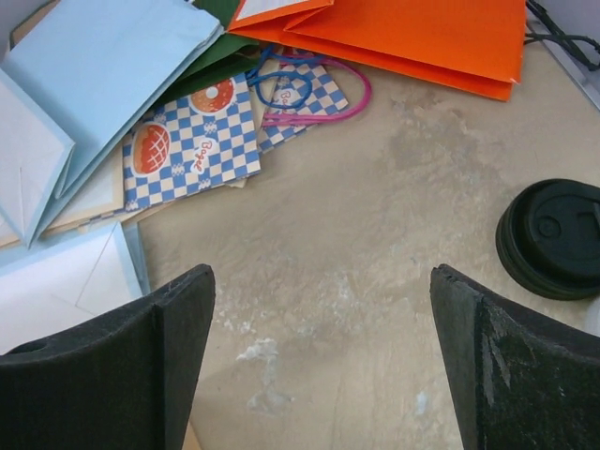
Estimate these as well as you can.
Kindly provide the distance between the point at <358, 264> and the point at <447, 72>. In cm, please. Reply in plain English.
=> The point at <447, 72> lies at a distance from the point at <358, 264> of about 19 cm.
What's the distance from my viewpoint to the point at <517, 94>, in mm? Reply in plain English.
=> In camera coordinates, the point at <517, 94> has a depth of 362 mm.
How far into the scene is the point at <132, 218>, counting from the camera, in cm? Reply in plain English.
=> The distance between the lens and the point at <132, 218> is 38 cm.
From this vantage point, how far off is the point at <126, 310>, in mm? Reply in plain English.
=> Seen from the camera, the point at <126, 310> lies at a depth of 103 mm.
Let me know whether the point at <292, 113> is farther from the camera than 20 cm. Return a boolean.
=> True
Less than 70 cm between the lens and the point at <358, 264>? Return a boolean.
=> True
